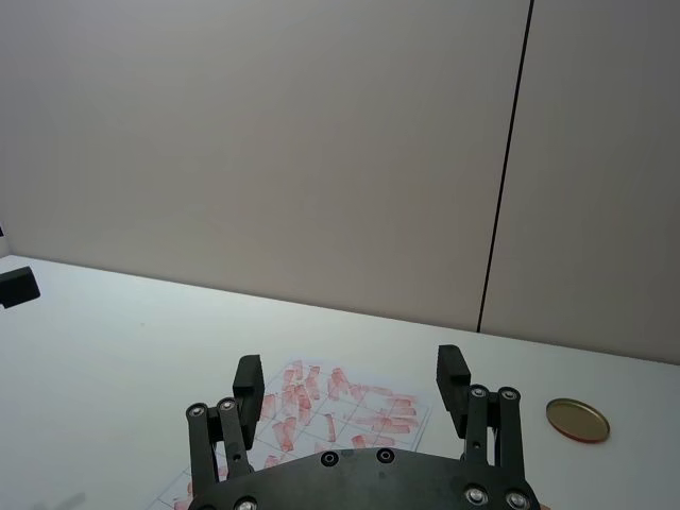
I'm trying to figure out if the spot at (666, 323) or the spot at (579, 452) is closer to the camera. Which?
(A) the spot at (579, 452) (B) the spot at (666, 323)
A
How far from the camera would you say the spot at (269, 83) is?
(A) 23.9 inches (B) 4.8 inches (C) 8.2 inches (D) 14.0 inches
A
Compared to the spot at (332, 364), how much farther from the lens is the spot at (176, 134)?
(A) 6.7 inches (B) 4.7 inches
B
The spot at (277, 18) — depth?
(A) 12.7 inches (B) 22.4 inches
B
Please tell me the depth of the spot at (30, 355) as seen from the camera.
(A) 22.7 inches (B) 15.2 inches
A
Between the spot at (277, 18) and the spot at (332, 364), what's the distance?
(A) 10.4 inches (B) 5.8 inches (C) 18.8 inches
C
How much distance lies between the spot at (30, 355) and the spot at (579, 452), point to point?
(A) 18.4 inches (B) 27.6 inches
B
